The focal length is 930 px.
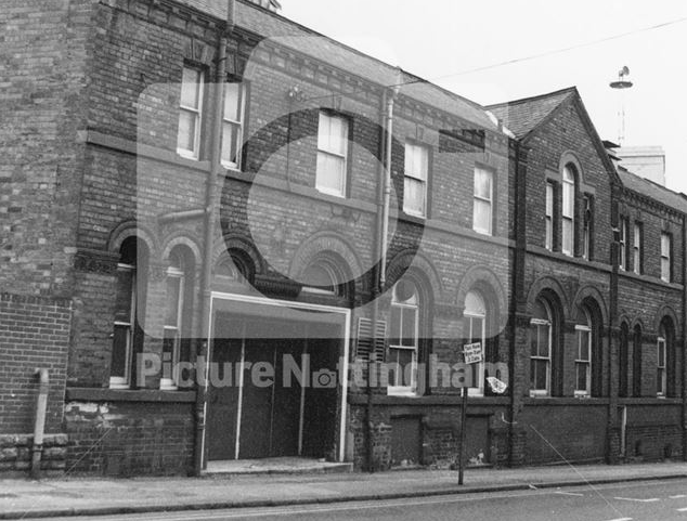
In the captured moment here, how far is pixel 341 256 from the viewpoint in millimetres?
18676

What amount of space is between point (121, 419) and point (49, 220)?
3266 mm

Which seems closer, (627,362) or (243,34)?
(243,34)

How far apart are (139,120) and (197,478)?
5.91 metres

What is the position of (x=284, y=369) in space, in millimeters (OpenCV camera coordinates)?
(-1163, 2146, 18303)

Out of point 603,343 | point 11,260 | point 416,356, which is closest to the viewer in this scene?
point 11,260

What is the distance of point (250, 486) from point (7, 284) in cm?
489

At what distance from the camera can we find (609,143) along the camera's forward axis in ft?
109

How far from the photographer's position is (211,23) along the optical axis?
16.1 metres

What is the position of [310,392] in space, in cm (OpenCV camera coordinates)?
(-67, 266, 1881)

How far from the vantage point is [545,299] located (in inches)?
981

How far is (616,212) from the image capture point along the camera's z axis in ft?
90.9

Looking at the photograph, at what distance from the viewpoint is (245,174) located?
16.5 metres

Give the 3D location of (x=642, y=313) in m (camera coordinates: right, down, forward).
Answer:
(9.19, 1.62, 28.87)

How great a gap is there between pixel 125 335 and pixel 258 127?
458 cm

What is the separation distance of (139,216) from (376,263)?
6004 millimetres

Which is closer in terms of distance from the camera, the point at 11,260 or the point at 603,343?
the point at 11,260

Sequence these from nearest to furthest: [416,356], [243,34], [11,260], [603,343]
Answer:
[11,260]
[243,34]
[416,356]
[603,343]

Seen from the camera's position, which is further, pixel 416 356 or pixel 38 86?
pixel 416 356

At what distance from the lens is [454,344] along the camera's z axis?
21.2 m

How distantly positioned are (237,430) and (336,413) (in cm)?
217

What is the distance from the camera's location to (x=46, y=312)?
44.1 ft

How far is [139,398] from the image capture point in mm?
14588
